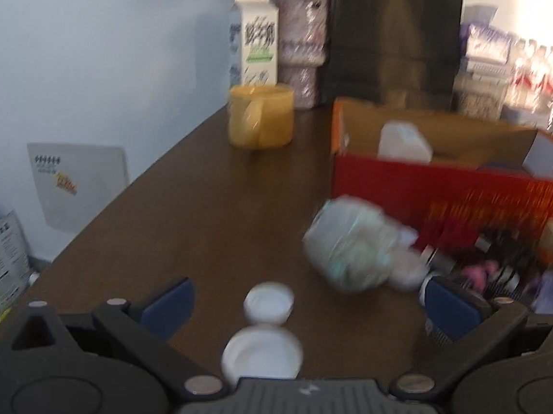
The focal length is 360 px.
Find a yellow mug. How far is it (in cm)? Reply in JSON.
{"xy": [260, 111], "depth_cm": 45.2}
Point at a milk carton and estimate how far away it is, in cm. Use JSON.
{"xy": [254, 15], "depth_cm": 60.0}
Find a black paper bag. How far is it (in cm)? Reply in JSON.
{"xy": [394, 48], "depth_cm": 66.6}
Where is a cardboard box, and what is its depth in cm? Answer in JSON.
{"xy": [488, 174], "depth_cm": 28.9}
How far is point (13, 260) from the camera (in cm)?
104.8
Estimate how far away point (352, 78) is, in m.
0.699
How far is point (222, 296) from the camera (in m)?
0.244
